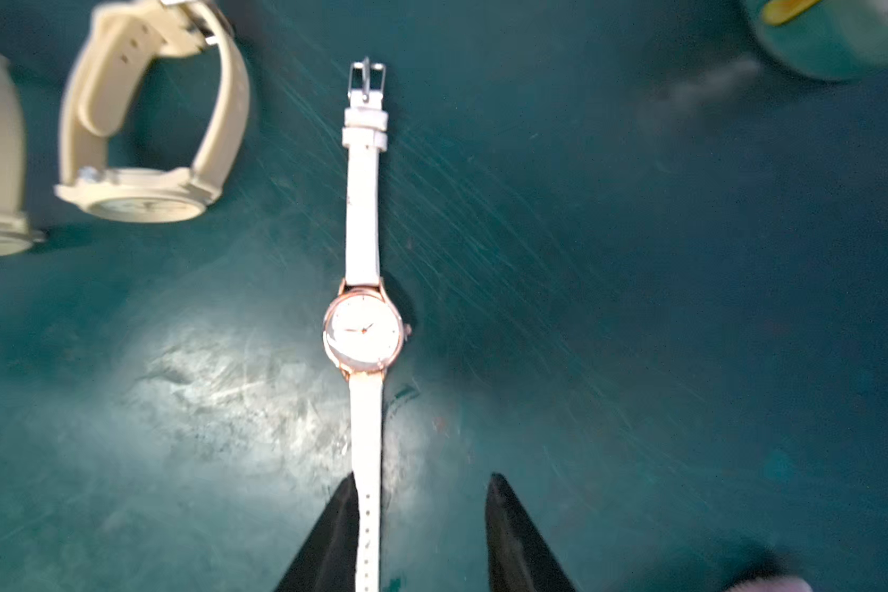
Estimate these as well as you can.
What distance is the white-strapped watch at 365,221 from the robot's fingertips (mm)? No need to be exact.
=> 86 mm
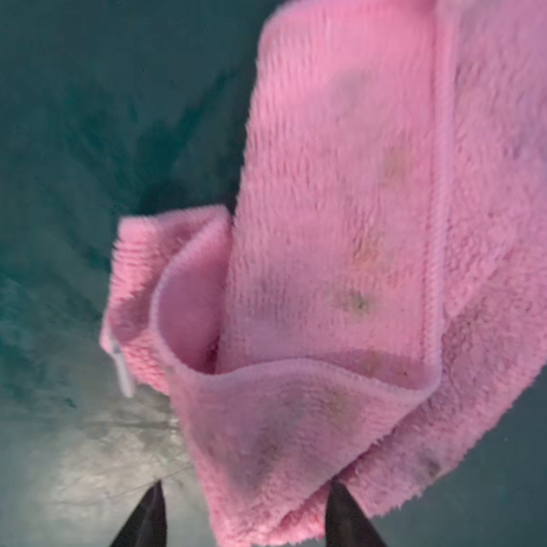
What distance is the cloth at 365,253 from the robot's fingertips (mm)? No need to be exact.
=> 74 mm
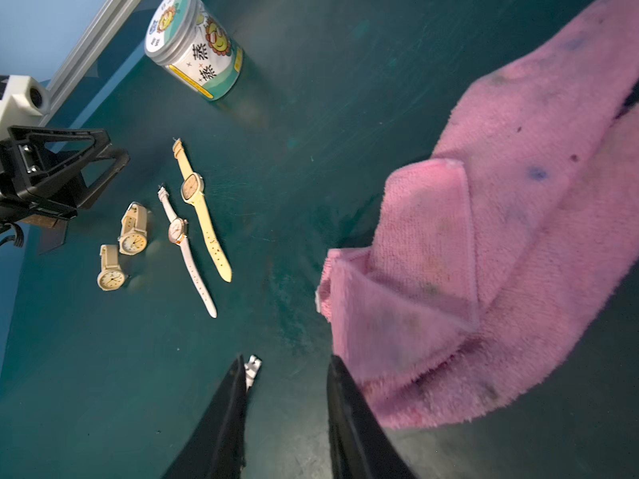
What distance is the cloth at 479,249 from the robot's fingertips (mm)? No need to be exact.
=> 128 mm
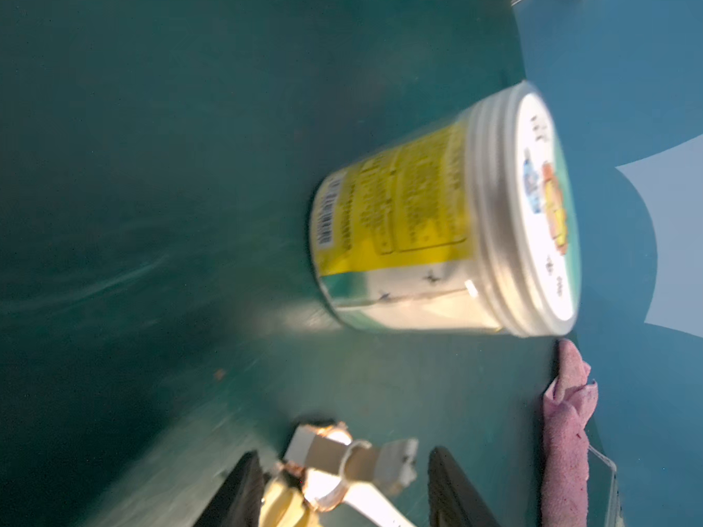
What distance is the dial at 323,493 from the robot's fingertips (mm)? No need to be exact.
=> 58 mm
